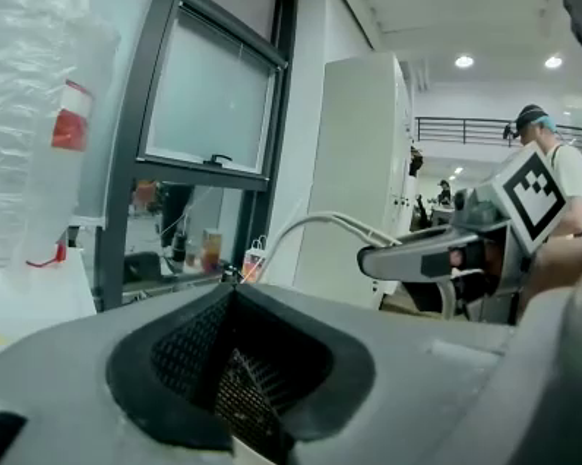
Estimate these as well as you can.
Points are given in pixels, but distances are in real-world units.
Pixel 123,165 lies at a distance from pixel 110,29 of about 581 mm.
Pixel 224,66 and pixel 250,31 are 256 mm apart.
The direct distance between pixel 110,252 and pixel 56,21 works out to 808 mm.
The camera sees pixel 56,21 at a depth of 85 mm.
